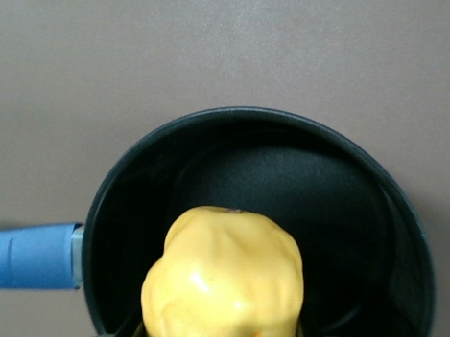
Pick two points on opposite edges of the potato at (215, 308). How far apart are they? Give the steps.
True span ≈ 5.6 cm
Opposite edges: (142, 308), (300, 308)
Apparent span = 300 − 142 = 158 px
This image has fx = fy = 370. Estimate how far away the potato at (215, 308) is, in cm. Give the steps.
Distance = focal length × true span / apparent span = 370 × 5.6 / 158 = 13.1 cm
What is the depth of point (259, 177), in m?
0.250
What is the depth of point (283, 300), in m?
0.130
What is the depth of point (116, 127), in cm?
27.0
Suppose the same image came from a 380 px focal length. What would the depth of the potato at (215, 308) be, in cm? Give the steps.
Distance = focal length × true span / apparent span = 380 × 5.6 / 158 = 13.5 cm
